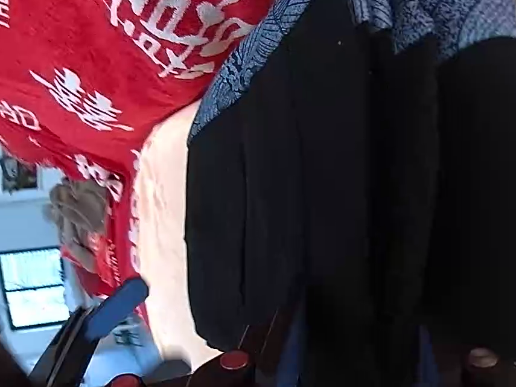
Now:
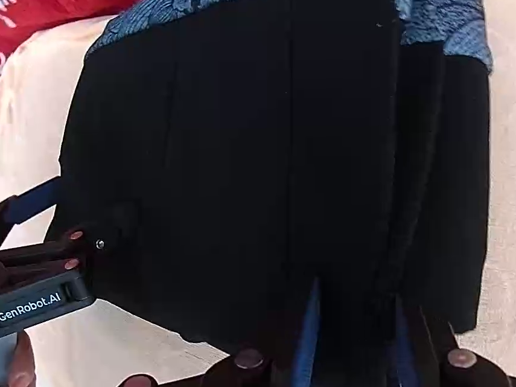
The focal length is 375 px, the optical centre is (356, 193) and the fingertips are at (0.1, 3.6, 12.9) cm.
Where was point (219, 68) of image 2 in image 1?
[271, 135]
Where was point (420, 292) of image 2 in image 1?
[496, 312]
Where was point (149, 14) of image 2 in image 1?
[216, 101]
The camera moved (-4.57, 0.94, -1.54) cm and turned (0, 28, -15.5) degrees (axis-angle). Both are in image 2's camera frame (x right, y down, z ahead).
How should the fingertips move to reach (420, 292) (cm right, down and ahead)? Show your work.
Same point in image 1: (496, 312)
Lens distortion: significant, but it mostly cancels in the depth
Without the rotation = (496, 312) rotated by (0, -28, 15.5) degrees = (273, 315)
Disparity in x = 273 - 420 = -147 px
Pixels from centre = 273 - 356 = -83 px
Depth = (focal length · move right - pixels from centre · move ahead) / disparity = (375 · (-4.57) - (-83) · (-1.54)) / (-147) = (-1713.75 - 127.82) / (-147) = -1841.57 / (-147) = 12.5 cm
Right of the camera = (x - centre x) · depth / focal length = (420 - 356) · 12.5 / 375 = 2.1 cm
Down from the camera = (y - centre y) · depth / focal length = (292 - 193) · 12.5 / 375 = 3.3 cm
Offset = (right, down, depth) - fingertips = (2.1, 3.3, 12.5) - (0.1, 3.6, 12.9) = (2.0, -0.3, -0.4) cm
Between the fingers? maybe
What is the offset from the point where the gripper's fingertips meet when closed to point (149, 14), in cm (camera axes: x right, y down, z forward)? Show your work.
Same point in image 1: (216, 101)
Lens distortion: too large to triangulate
Estimated depth ≈ 18.1 cm
Right of the camera ≈ -12.5 cm
Down from the camera ≈ -10.8 cm
Offset = (right, down, depth) - fingertips = (-12.5, -10.8, 18.1) - (0.1, 3.6, 12.9) = (-12.6, -14.4, 5.2) cm
Between the fingers? no
